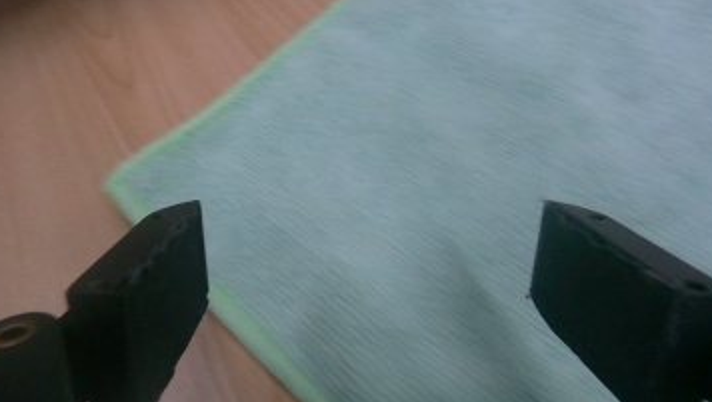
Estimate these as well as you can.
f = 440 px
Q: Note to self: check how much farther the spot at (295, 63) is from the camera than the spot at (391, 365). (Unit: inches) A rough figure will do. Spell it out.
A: two inches
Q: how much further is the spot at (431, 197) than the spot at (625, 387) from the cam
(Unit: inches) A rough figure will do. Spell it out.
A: three inches
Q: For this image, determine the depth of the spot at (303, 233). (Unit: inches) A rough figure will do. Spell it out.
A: six inches
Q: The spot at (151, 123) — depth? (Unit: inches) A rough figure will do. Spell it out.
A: seven inches
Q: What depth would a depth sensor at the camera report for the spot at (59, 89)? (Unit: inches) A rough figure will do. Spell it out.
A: seven inches
